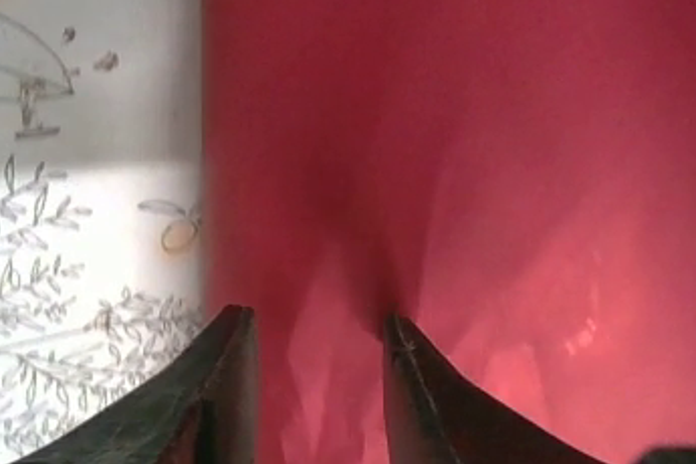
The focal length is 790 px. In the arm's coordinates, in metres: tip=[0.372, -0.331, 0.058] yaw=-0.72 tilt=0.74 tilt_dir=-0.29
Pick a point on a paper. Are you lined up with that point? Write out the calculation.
Paper: pixel (582, 45)
Going straight down, the gripper lands at: (244, 268)
Error right in the image ≈ 0.066 m
Error up in the image ≈ 0.040 m
Image right, in the arm's axes = (cos(yaw), sin(yaw)) = (cos(-0.72), sin(-0.72)) = (0.752, -0.659)
Image up, in the arm's axes = (-sin(yaw), cos(yaw)) = (0.659, 0.752)
Move = error right × image right + error up × image up = 0.066 × (0.752, -0.659) + 0.040 × (0.659, 0.752) = (0.076, -0.013) m
Target = tip + move = (0.372, -0.331) + (0.076, -0.013) = (0.448, -0.344) m
Length of the move = √(0.076² + (-0.013)²) = 0.077 m
Lined up (within 0.02 m)? 0.077 ≥ 0.02, so no
